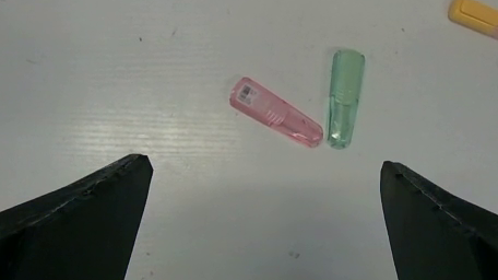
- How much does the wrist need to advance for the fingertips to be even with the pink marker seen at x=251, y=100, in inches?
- To be level with the pink marker seen at x=251, y=100, the gripper must still advance 6.1 in.
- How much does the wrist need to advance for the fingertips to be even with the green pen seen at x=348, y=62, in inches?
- To be level with the green pen seen at x=348, y=62, the gripper must still advance 7.5 in.
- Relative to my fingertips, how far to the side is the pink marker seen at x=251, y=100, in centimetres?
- To line the gripper up with the pink marker seen at x=251, y=100, it needs to move 1.8 cm left.
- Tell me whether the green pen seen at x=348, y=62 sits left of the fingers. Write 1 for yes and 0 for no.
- 0
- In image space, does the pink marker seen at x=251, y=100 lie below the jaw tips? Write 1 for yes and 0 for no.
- 0.
